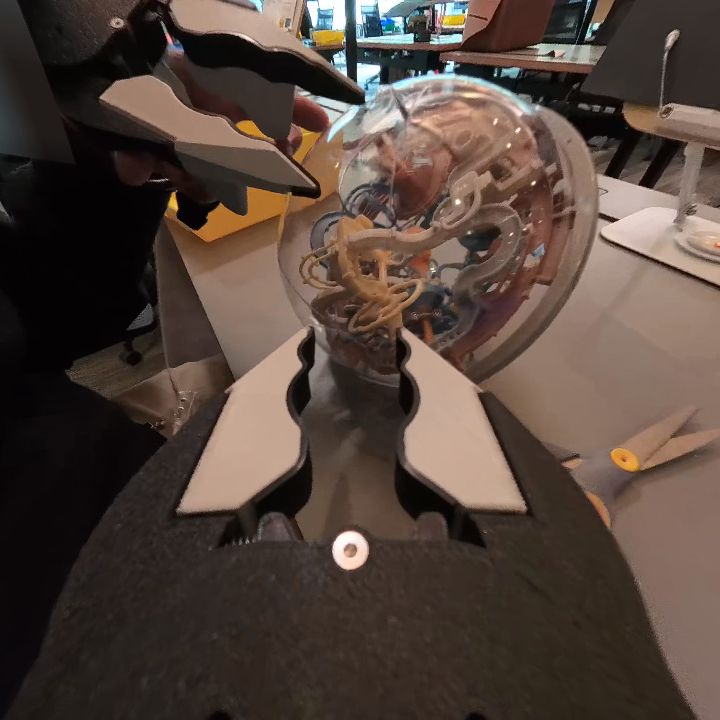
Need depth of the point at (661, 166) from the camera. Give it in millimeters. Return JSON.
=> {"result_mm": 1502}
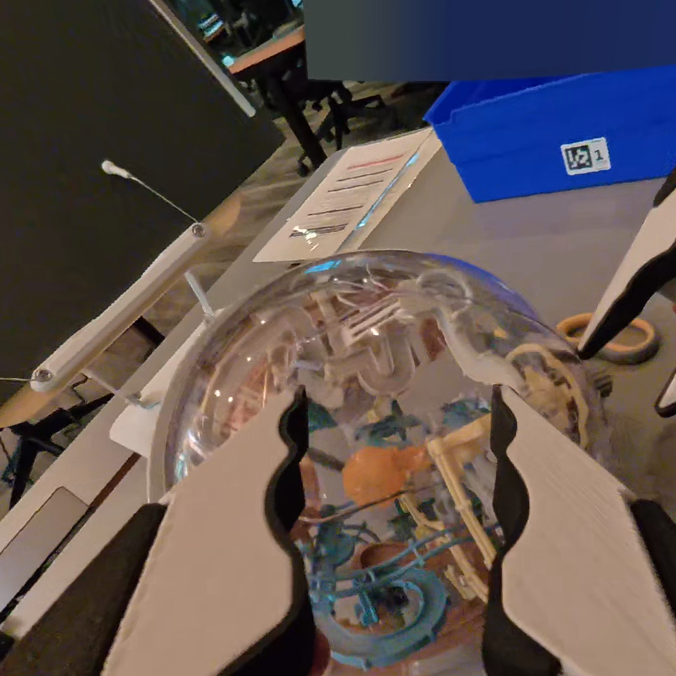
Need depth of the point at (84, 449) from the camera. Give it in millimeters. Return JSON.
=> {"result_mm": 672}
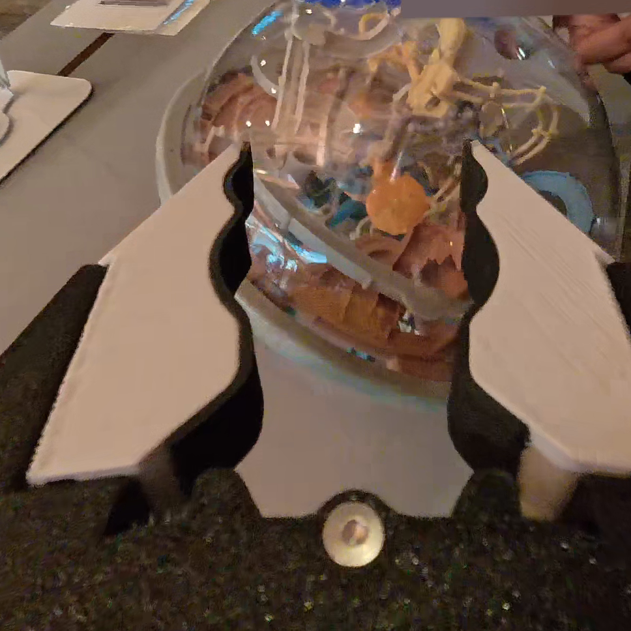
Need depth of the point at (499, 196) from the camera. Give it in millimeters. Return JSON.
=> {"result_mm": 104}
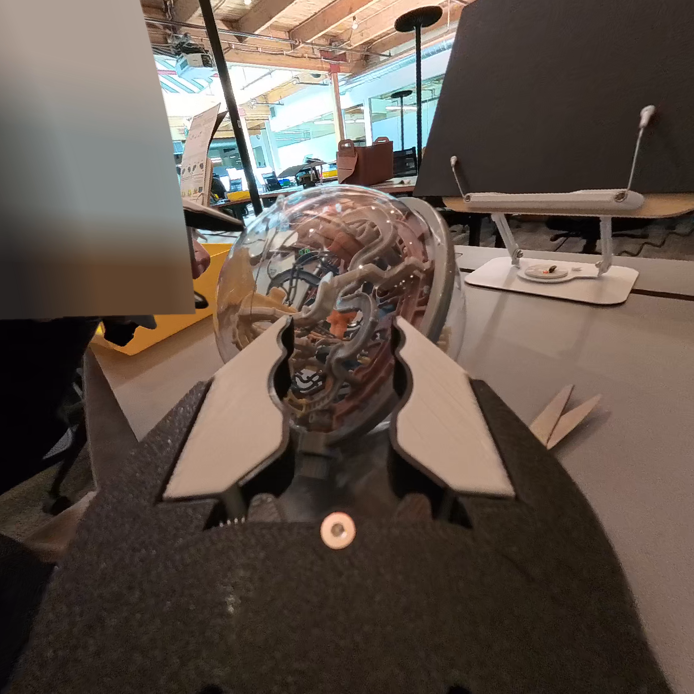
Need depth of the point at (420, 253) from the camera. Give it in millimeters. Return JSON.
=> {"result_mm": 169}
